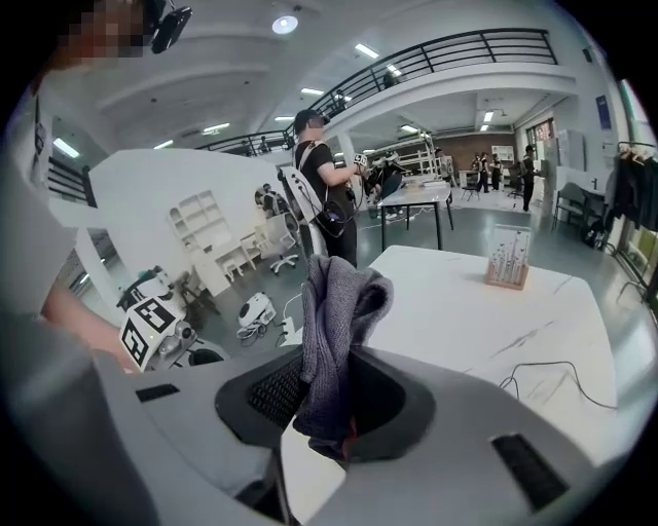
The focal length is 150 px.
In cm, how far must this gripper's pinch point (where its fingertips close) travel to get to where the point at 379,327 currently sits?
24.0

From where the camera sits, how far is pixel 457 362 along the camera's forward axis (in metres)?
0.18

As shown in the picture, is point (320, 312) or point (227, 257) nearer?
point (320, 312)

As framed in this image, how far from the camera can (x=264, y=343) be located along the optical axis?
1.34m

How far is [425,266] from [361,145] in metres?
4.79

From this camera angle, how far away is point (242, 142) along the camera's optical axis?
3739 mm

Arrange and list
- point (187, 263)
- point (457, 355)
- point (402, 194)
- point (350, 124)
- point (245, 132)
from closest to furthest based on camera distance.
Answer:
point (457, 355)
point (402, 194)
point (187, 263)
point (350, 124)
point (245, 132)

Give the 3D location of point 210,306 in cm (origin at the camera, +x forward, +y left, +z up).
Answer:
(196.0, 179.9, -60.0)

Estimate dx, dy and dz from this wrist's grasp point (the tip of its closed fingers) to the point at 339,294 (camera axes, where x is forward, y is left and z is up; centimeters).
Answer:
(-0.4, -1.4, 3.5)

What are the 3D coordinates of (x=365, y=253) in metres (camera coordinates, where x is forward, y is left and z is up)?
(2.274, -0.540, 0.205)

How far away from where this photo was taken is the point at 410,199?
122.9 cm

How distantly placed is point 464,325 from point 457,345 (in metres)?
0.05

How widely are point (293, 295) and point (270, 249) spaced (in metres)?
1.00

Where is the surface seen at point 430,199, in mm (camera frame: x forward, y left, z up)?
(1082, -830, 554)

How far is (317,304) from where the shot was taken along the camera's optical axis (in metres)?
0.11

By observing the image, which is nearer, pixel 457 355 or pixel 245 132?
pixel 457 355

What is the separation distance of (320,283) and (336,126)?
4856 mm

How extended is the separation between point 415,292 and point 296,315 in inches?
55.05

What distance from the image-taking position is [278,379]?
6.9cm

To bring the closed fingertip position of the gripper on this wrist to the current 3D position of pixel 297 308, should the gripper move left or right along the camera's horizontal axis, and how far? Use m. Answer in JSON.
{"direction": "left", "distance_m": 0.341}

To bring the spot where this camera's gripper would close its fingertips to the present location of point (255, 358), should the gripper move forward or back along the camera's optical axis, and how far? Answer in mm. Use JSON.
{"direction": "back", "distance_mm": 32}

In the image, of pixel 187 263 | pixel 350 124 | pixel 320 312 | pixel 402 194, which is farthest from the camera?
pixel 350 124

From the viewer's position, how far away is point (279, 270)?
2.58 metres

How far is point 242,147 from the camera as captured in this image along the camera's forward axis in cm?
378.5

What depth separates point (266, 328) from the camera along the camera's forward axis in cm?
149.2

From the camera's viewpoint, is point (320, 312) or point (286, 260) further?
point (286, 260)

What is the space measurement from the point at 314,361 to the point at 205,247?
336.9 centimetres
